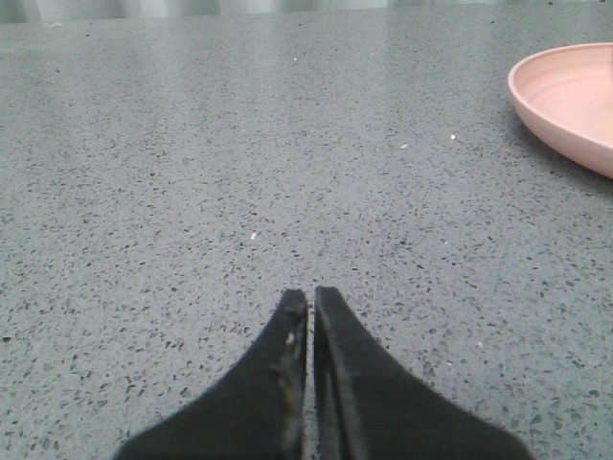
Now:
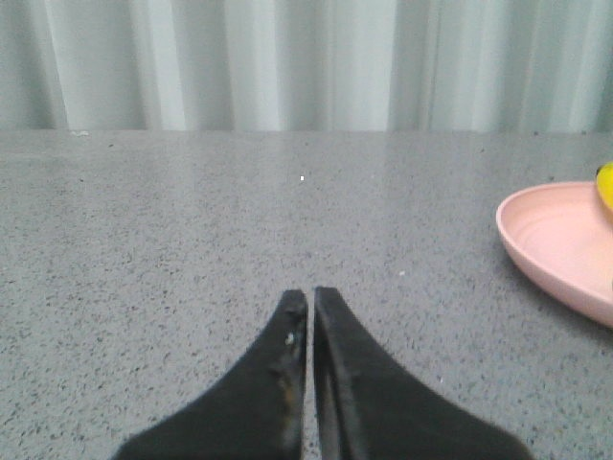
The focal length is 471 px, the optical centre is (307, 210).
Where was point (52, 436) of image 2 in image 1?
[42, 310]
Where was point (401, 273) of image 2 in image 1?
[403, 146]
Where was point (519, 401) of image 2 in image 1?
[528, 258]
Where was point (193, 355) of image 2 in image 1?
[186, 230]
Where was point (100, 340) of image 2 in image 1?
[87, 221]
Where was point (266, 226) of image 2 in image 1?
[258, 107]
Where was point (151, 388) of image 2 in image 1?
[144, 262]
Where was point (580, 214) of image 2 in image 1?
[598, 77]
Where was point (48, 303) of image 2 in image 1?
[30, 188]
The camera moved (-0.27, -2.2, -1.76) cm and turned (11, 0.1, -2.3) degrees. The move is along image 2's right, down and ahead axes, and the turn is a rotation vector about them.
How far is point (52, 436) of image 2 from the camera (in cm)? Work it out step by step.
Match in image 1: (42, 310)
Lens distortion: small
With the camera's turn undone = (42, 310) rotated by (-11, -0.1, 2.3) degrees = (19, 398)
Disparity in y = 398 - 436 = -38 px
Pixels from centre = 398 - 210 = 188 px
Depth = (focal length × move down - pixels from centre × move ahead) / disparity = (471 × (-2.2) - 188 × (-1.76)) / (-38) = (-1036.2 - (-330.88)) / (-38) = -705.32 / (-38) = 18.6 cm
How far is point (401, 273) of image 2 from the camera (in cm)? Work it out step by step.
Match in image 1: (403, 146)
Lens distortion: small
With the camera's turn undone = (403, 146) rotated by (-11, -0.1, 2.3) degrees = (402, 241)
Disparity in y = 241 - 273 = -32 px
Pixels from centre = 241 - 210 = 31 px
Depth = (focal length × move down - pixels from centre × move ahead) / disparity = (471 × (-2.2) - 31 × (-1.76)) / (-32) = (-1036.2 - (-54.56)) / (-32) = -981.64 / (-32) = 30.7 cm
